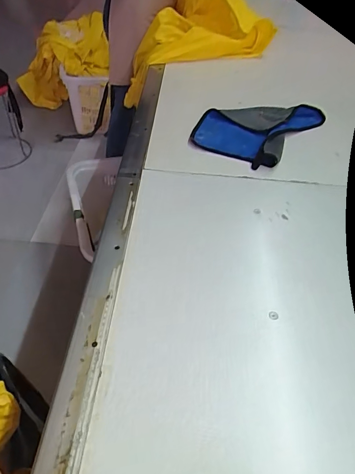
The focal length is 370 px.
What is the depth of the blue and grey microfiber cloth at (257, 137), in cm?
102.5
